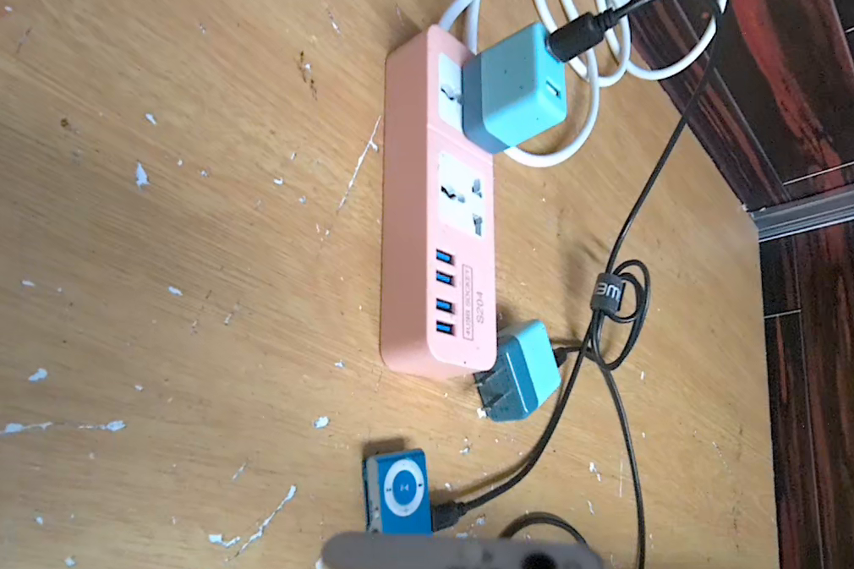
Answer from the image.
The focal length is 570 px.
**Question:** The teal adapter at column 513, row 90 is the goal: which vertical direction on screen gets the pink power strip there?
**Answer:** Up.

**Question:** Is a gripper opening of 1.4 inches wide enough to fit around the teal adapter?
**Answer:** No.

